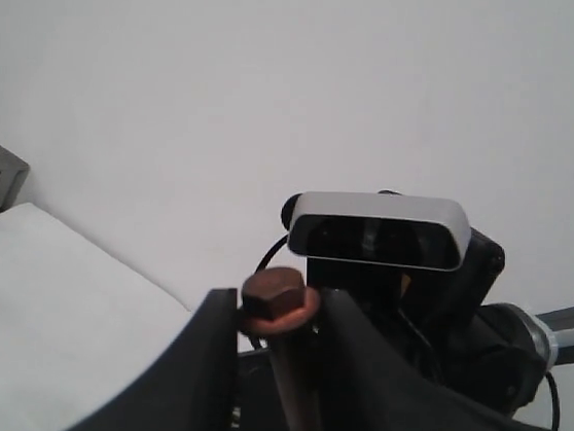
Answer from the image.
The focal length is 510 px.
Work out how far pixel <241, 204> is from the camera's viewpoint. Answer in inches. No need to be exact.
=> The camera is 30 inches from pixel <241, 204>.
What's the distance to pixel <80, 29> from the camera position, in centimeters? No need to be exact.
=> Around 76 centimeters.
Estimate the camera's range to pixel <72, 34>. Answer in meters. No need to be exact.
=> Estimated at 0.77 meters.
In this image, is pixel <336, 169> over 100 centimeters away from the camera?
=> no
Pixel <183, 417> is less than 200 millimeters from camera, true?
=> yes
